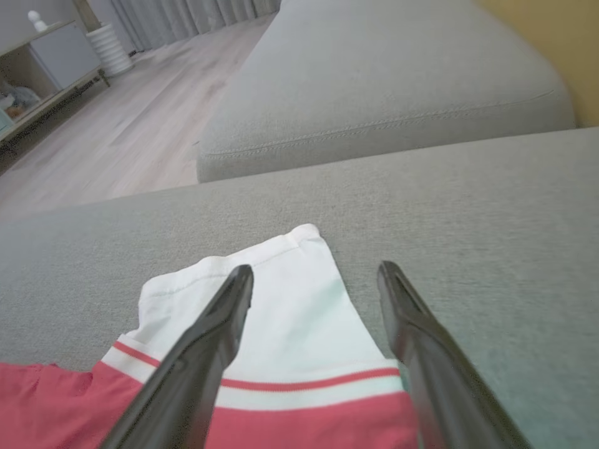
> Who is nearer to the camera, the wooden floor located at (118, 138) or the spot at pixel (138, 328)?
The spot at pixel (138, 328).
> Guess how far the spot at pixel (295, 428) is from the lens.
124 mm.
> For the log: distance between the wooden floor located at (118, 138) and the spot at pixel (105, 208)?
1565 mm.
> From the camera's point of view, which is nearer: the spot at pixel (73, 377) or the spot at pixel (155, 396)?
The spot at pixel (155, 396).
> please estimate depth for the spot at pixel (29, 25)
2320 mm.
